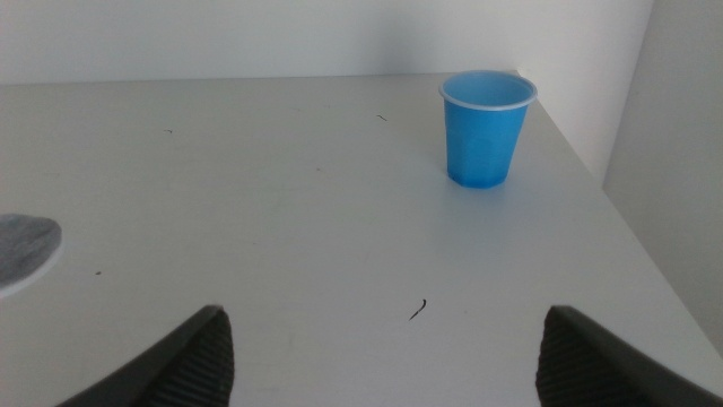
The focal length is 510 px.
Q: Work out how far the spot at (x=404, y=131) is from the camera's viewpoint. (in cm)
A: Close to 51.5 cm.
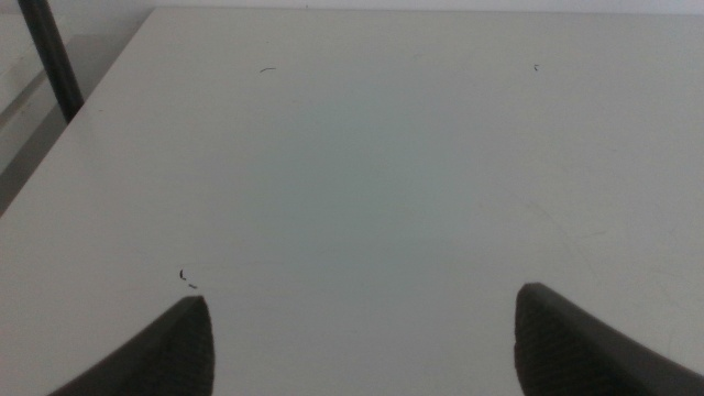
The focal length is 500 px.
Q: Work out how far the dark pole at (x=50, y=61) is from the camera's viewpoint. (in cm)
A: Close to 38.7 cm.
